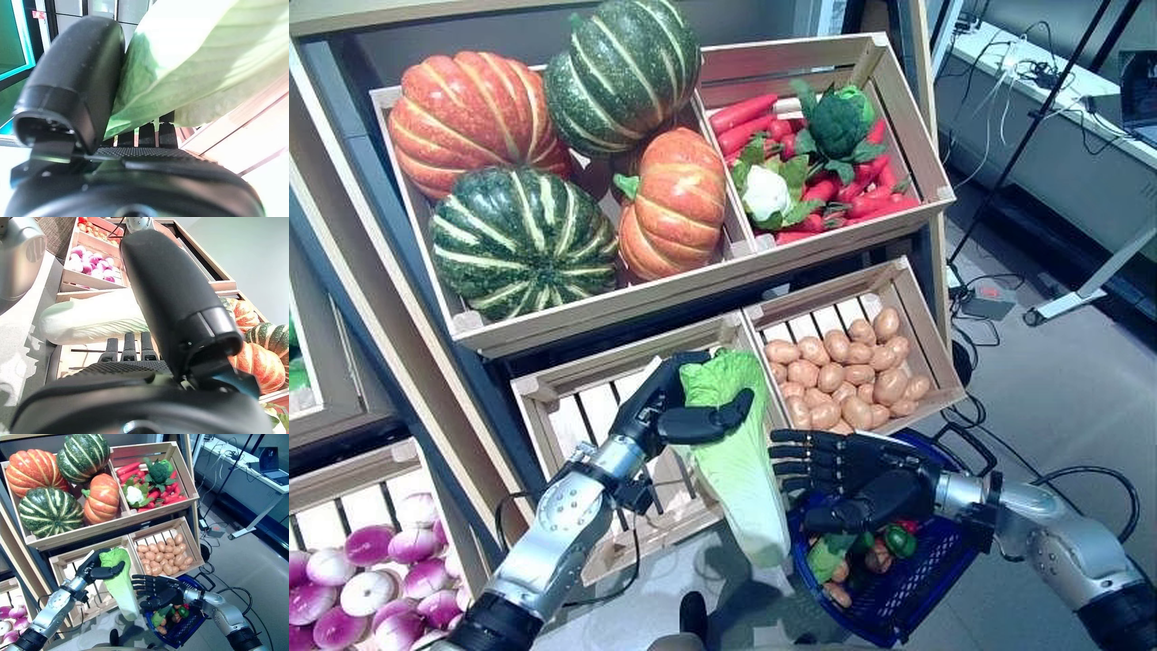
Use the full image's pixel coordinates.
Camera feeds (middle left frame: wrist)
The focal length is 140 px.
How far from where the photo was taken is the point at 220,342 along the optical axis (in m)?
0.054

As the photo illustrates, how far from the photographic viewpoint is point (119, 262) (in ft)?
3.293

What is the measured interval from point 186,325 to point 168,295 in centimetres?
1.7

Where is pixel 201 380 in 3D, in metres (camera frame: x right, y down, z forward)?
(0.025, 0.024, 0.059)

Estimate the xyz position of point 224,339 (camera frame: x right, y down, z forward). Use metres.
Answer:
(0.032, 0.006, 0.054)

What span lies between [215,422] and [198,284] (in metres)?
0.054

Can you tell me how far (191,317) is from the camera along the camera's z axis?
5.7 cm

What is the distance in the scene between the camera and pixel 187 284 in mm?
63

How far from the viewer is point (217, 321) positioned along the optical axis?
55 millimetres

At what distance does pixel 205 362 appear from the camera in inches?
2.34

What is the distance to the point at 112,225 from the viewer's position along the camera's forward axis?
120.3cm

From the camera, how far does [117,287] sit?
2.295 ft

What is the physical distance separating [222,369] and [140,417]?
0.038 m

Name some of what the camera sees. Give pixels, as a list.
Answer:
- cabbage [95,318]
